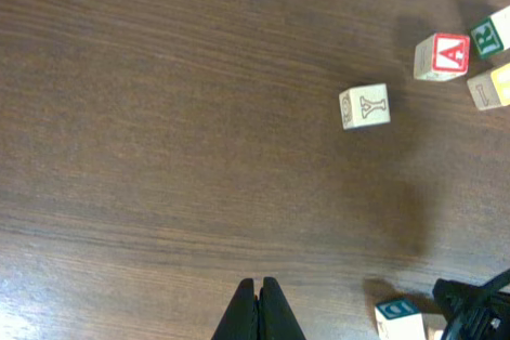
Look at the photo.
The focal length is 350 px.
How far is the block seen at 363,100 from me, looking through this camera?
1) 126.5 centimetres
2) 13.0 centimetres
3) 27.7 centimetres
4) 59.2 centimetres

3

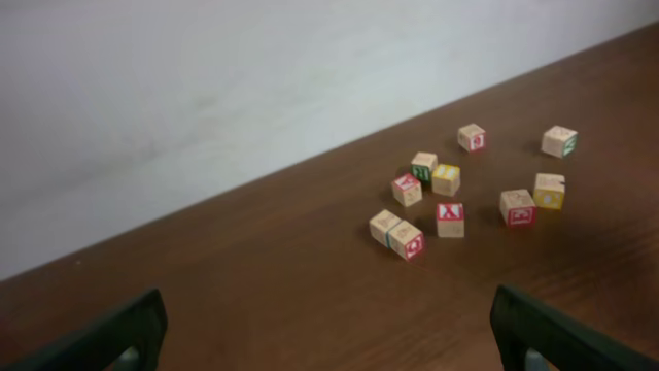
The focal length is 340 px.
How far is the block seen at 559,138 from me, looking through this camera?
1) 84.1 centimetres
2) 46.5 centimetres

2

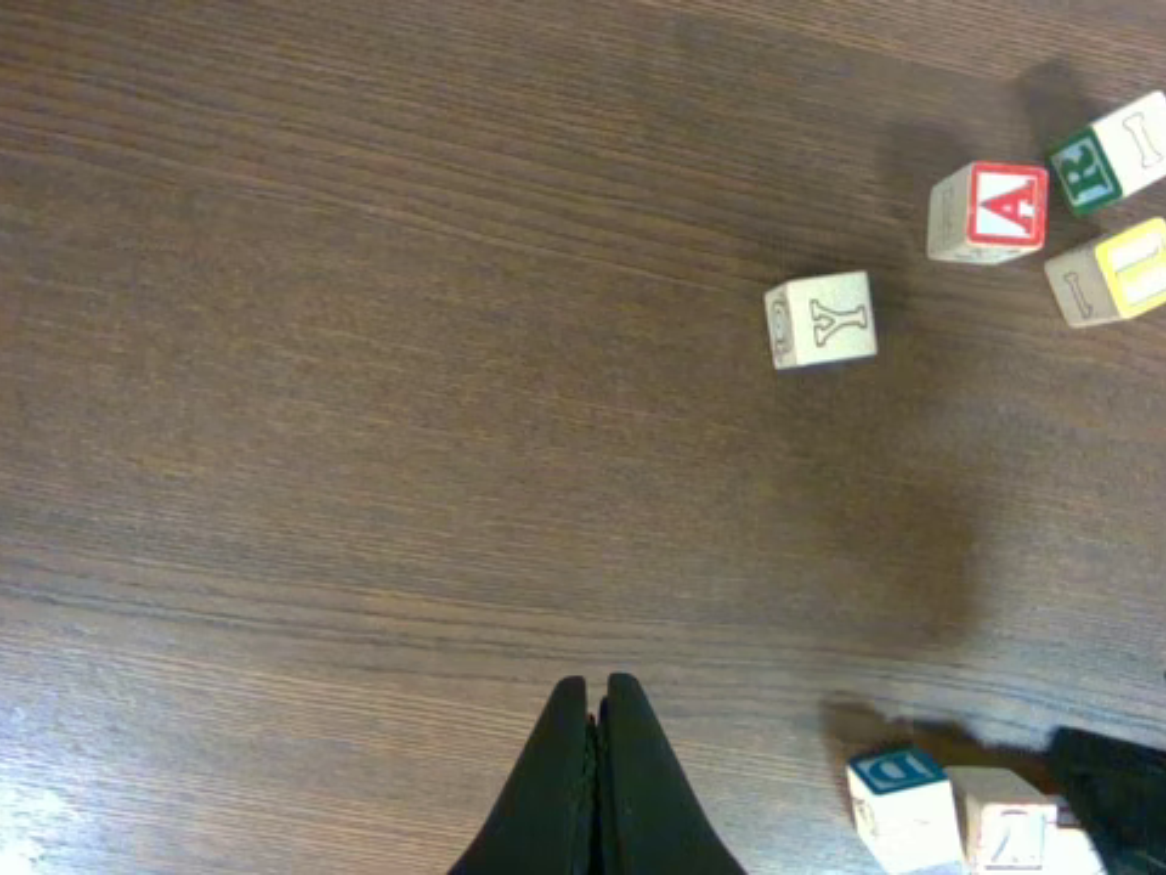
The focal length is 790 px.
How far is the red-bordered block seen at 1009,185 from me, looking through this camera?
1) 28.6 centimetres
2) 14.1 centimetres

1

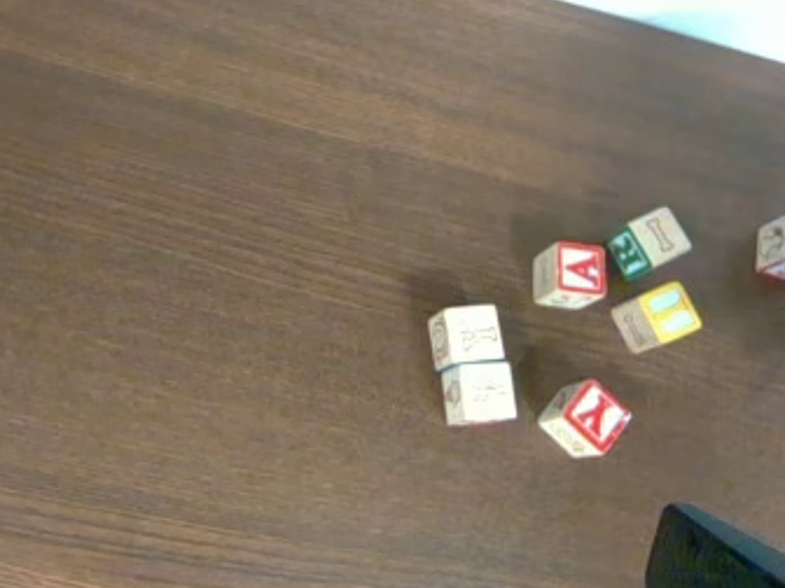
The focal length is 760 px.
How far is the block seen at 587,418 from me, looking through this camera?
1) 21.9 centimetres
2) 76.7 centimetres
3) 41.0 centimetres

3

